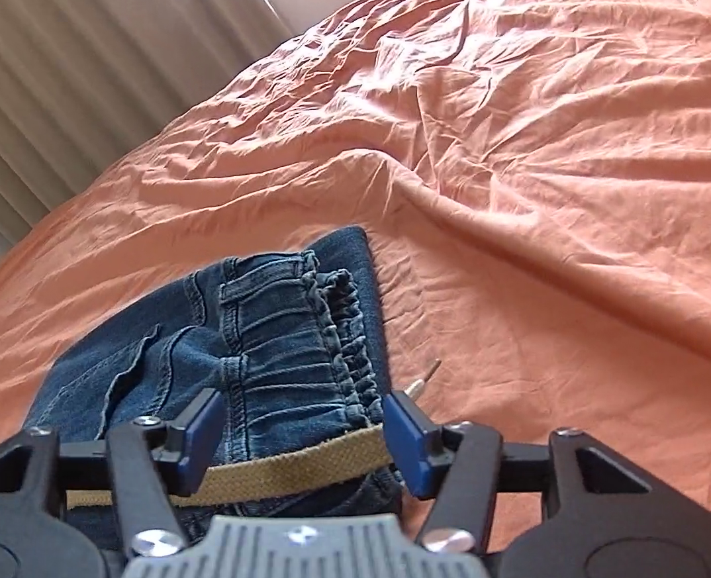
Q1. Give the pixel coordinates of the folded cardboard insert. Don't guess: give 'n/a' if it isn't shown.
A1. n/a

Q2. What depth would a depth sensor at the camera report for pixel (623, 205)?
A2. Seen from the camera, pixel (623, 205) lies at a depth of 23.2cm.

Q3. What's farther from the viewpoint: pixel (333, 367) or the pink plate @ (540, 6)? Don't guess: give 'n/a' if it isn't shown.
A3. n/a

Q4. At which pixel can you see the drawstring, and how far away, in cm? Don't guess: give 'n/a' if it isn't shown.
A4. (298, 465), 15.9cm

